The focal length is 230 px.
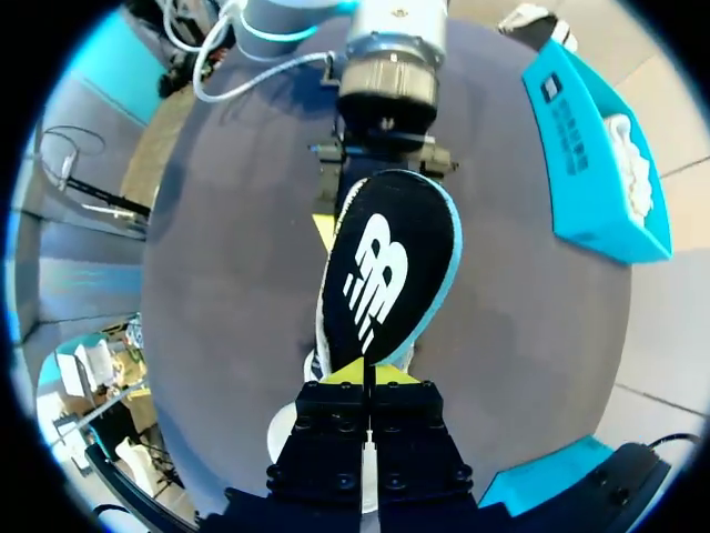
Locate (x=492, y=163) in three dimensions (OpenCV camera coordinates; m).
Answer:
(0.169, -0.152, 0.269)

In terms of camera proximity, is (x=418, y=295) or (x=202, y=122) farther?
(x=202, y=122)

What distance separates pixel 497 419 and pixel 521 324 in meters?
0.145

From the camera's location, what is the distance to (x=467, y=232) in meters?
0.264

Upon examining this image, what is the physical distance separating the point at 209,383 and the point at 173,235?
223mm

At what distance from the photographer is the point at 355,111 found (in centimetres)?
13.1

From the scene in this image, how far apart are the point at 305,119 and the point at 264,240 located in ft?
0.583

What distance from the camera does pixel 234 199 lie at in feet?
0.847

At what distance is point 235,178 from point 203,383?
0.295 metres

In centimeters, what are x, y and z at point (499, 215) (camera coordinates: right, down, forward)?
(16.9, -7.5, 26.6)

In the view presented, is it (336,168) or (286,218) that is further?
(286,218)

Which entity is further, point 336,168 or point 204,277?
point 204,277

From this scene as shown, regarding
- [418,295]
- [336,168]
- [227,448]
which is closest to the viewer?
[418,295]

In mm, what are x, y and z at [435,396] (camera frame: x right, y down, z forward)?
(25, 47, 78)

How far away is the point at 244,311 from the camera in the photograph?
254 mm

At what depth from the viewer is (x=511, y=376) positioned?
25.8 centimetres

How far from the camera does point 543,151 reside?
273mm

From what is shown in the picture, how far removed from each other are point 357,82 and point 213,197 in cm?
25.7

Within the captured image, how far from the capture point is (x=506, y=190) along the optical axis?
26.8 cm

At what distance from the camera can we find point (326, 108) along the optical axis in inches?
10.45

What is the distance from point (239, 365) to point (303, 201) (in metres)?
0.224

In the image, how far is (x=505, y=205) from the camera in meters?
0.267

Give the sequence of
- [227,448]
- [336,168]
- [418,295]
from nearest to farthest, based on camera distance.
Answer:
[418,295] → [336,168] → [227,448]
